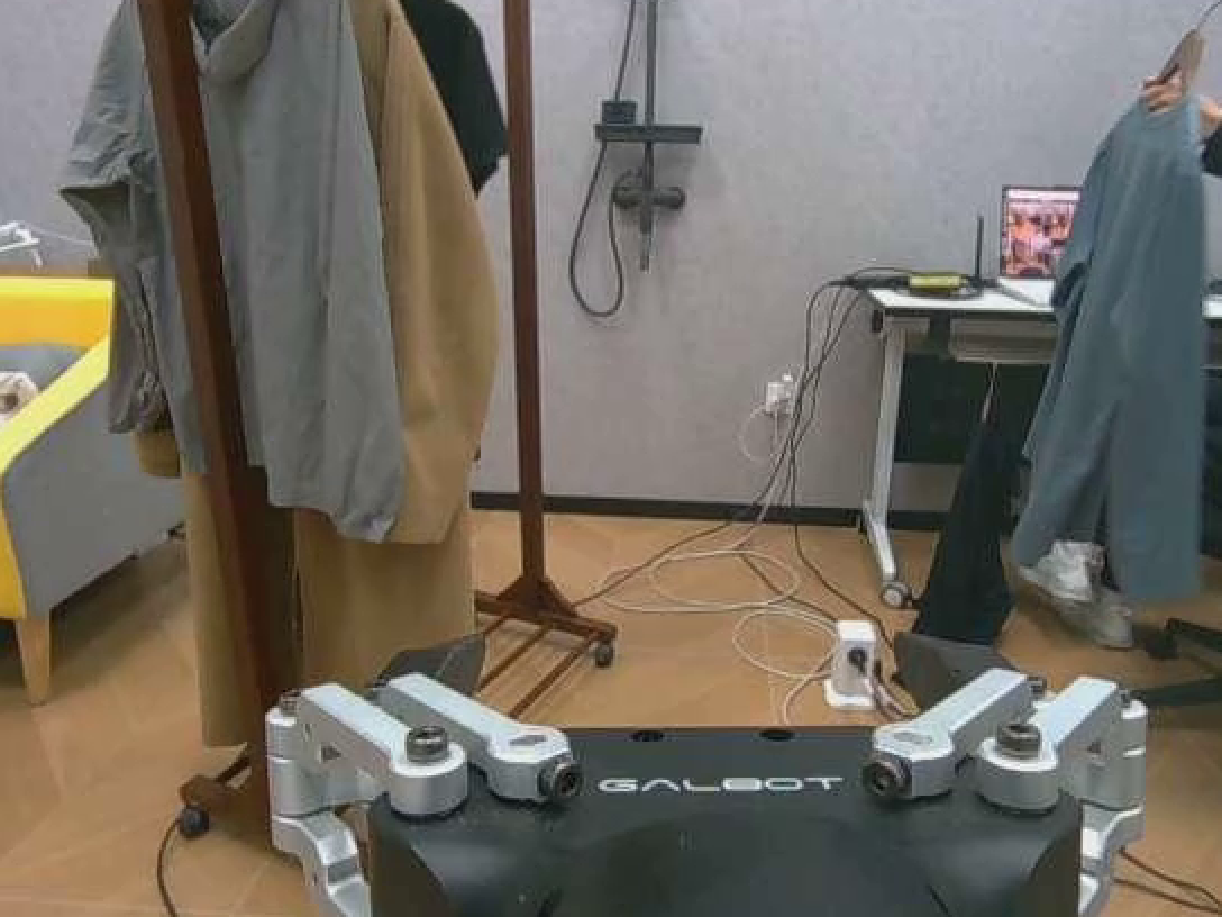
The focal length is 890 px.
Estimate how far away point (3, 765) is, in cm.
153.2
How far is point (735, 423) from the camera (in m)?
2.582
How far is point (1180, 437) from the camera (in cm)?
120.2
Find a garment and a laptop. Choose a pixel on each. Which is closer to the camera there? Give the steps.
Garment: at (1119, 353), depth: about 123.1 cm
Laptop: at (1041, 232), depth: about 217.3 cm
Compare the depths: 123.1 < 217.3
Closer: garment
